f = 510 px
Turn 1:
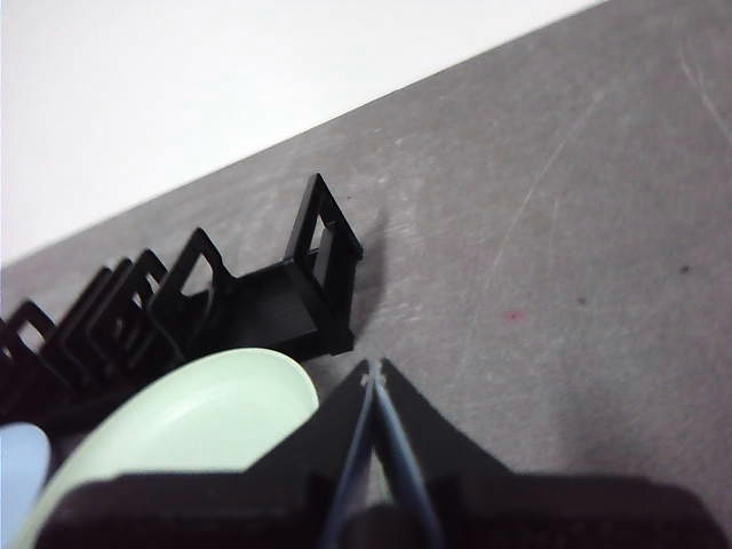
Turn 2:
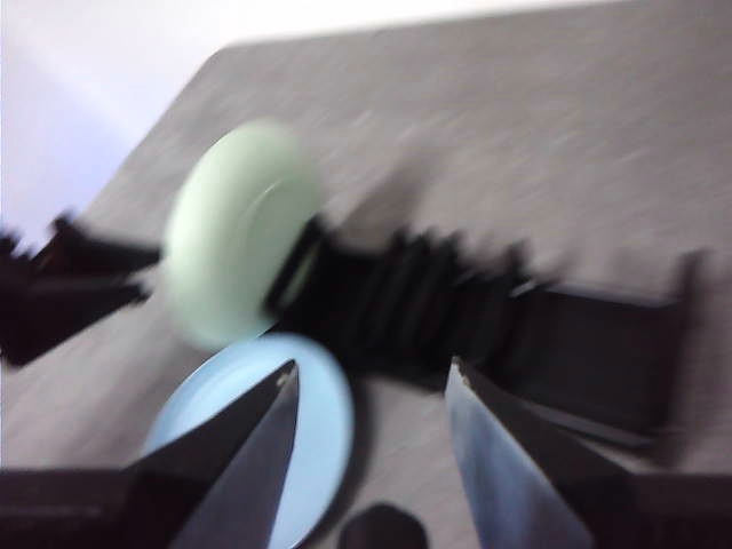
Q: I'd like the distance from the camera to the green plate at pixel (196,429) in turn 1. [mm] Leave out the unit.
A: 305
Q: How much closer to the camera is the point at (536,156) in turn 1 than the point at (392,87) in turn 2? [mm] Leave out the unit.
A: 234
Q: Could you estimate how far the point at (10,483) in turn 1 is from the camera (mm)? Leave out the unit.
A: 382
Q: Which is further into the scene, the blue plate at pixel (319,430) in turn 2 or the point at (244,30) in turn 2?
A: point at (244,30) in turn 2
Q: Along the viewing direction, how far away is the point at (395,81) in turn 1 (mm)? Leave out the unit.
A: 744
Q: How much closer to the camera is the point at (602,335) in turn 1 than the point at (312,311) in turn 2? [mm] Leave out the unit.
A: 232
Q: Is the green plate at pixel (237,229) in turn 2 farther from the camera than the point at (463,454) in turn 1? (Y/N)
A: Y
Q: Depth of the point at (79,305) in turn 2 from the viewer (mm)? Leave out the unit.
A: 346
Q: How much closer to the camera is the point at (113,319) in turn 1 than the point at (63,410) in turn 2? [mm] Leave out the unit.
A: 207
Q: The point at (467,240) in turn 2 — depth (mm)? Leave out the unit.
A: 479
